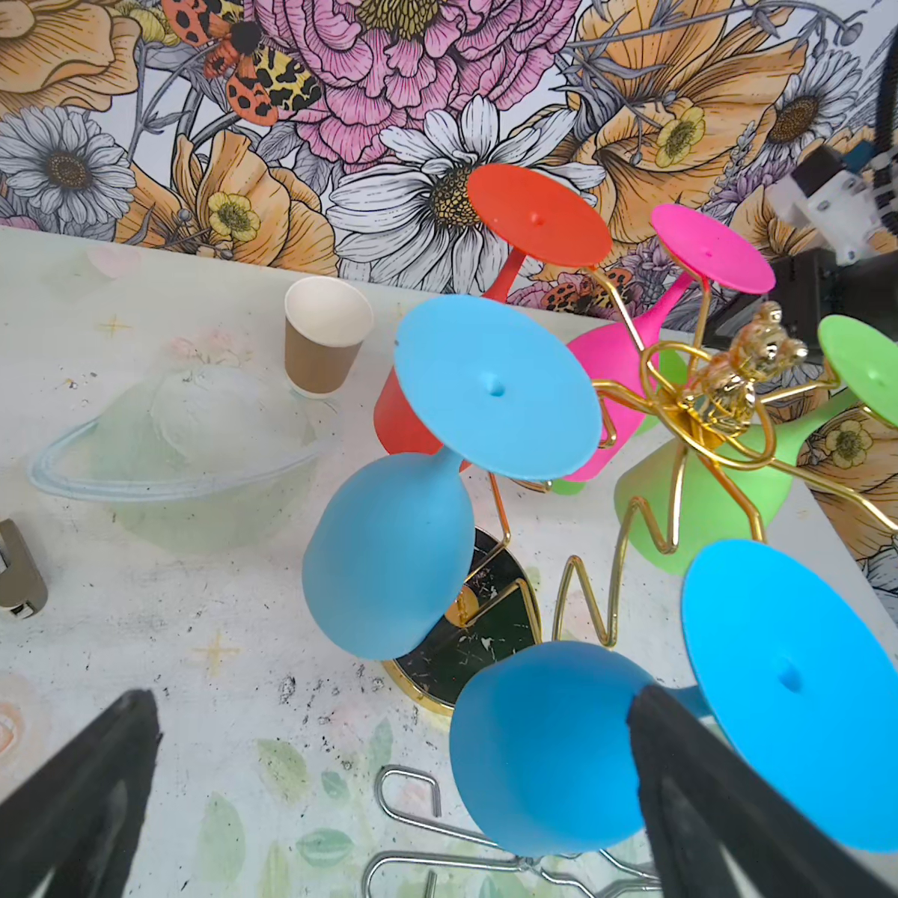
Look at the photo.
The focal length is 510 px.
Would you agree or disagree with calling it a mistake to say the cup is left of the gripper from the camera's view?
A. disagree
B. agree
A

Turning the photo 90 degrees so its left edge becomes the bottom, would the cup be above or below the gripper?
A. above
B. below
B

